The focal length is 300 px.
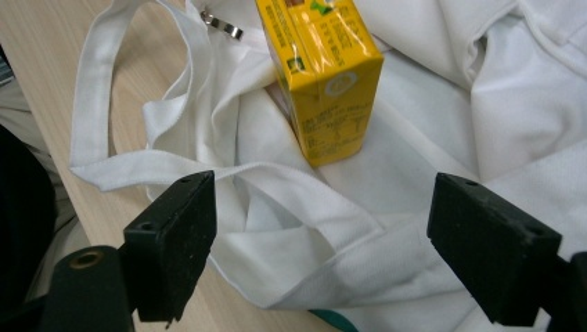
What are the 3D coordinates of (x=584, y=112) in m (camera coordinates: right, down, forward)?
(0.156, -0.028, 0.160)

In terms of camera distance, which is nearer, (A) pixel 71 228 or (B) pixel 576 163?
(B) pixel 576 163

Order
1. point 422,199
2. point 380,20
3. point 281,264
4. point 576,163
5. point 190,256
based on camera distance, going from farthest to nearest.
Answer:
1. point 380,20
2. point 422,199
3. point 281,264
4. point 576,163
5. point 190,256

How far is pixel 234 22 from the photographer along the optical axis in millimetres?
243

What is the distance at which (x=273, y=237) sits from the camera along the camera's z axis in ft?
0.516

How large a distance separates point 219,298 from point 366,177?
125 millimetres

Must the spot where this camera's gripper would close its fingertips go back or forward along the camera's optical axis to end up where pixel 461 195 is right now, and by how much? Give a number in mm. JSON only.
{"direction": "back", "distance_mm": 31}

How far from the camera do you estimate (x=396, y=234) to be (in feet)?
0.430

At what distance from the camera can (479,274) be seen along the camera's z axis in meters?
0.074

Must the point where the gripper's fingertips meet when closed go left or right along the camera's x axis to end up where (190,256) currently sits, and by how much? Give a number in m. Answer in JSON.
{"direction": "left", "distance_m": 0.035}

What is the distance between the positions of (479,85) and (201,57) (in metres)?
0.175

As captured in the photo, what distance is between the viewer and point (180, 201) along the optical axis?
0.077 metres

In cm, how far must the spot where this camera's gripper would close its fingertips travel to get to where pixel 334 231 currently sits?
3.5

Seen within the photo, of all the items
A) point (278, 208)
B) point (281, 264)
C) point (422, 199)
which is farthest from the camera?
point (422, 199)

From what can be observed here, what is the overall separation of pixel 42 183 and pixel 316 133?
0.321 meters

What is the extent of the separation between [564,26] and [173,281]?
24.6 cm

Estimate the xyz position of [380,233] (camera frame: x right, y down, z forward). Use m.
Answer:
(0.038, 0.030, 0.133)

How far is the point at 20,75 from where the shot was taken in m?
0.258

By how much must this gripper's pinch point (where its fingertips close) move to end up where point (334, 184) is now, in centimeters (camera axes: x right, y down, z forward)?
(2.0, 0.7, 10.0)

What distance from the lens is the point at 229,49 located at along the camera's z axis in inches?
9.21

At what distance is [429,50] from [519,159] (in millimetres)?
99

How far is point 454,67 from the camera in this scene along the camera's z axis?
0.215 m

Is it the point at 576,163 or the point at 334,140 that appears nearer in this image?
the point at 576,163

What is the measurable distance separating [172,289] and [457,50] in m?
0.210

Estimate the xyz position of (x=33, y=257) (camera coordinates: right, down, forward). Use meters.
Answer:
(-0.241, 0.086, 0.277)

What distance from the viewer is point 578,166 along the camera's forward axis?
0.116 meters

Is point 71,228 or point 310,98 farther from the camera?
point 71,228
